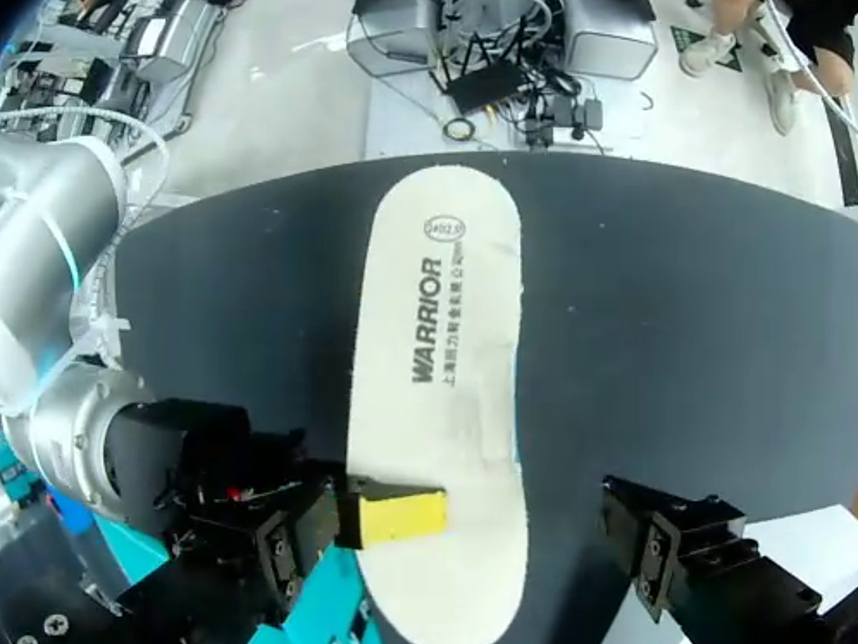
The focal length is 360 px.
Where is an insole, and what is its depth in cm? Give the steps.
Pixel: (433, 381)
Edge pixels: (351, 412), (514, 409)
Apparent size = sqrt((514 - 351)^2 + (412 - 409)^2) = 163 px
Real size ≈ 6.9 cm
Depth = focal length * real size / apparent size = 360 * 6.9 / 163 = 15.2 cm
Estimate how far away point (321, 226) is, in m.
0.305
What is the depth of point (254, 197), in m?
0.305
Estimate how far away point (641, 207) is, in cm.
27.1
